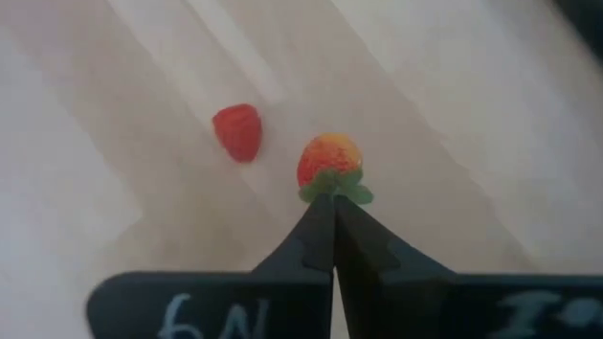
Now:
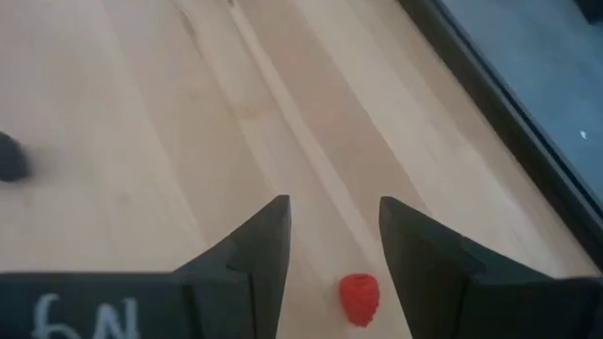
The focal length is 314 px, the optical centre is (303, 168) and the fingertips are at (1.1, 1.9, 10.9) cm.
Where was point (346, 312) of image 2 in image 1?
[225, 147]
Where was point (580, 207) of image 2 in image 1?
out of view
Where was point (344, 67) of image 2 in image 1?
out of view
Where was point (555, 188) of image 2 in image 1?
out of view
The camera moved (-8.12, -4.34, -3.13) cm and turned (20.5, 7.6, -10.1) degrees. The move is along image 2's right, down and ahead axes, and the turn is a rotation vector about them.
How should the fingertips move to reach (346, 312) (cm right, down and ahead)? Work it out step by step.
In image 1: (225, 147)
Lens distortion: small
Without the rotation = (225, 147) rotated by (-20.5, -7.6, 10.1) degrees = (170, 244)
Parallax in x = 170 - 346 = -176 px
Pixels from centre = 170 - 303 = -133 px
Depth = (focal length × move right - pixels from centre × move ahead) / parallax = (314 × (-8.12) - (-133) × (-3.13)) / (-176) = (-2549.68 - 416.29) / (-176) = -2965.97 / (-176) = 16.9 cm
Right of the camera = (x - centre x) × depth / focal length = (346 - 303) × 16.9 / 314 = 2.3 cm
Down from the camera = (y - centre y) × depth / focal length = (312 - 168) × 16.9 / 314 = 7.8 cm
Offset = (right, down, depth) - fingertips = (2.3, 7.8, 16.9) - (1.1, 1.9, 10.9) = (1.2, 5.9, 6.0) cm
Between the fingers? no
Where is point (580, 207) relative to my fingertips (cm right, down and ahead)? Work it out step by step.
In image 1: out of view, so can't triangulate
Estimated depth ≈ 23.7 cm
Right of the camera ≈ 21.2 cm
Down from the camera ≈ 3.0 cm
Offset = (right, down, depth) - fingertips = (21.2, 3.0, 23.7) - (1.1, 1.9, 10.9) = (20.1, 1.1, 12.8) cm
Between the fingers? no
